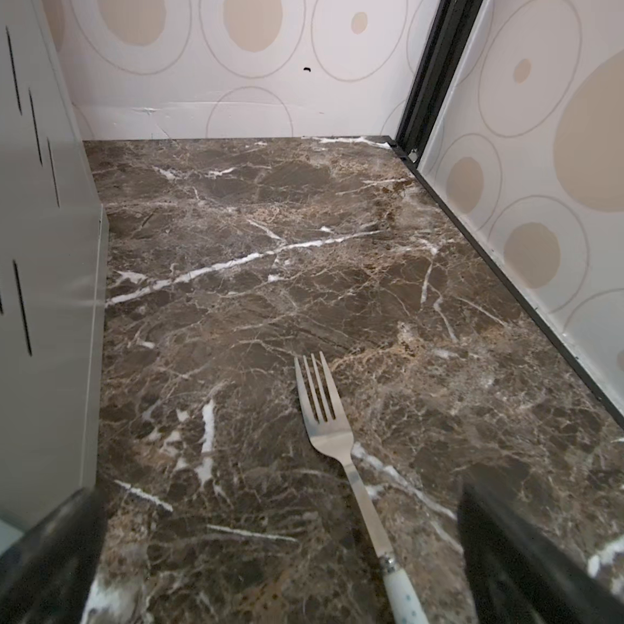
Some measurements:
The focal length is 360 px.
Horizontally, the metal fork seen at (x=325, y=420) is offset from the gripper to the right.
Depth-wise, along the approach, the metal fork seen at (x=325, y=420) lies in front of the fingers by 8.3 cm.
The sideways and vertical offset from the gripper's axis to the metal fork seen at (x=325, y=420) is 2.6 cm to the right and 5.5 cm down.
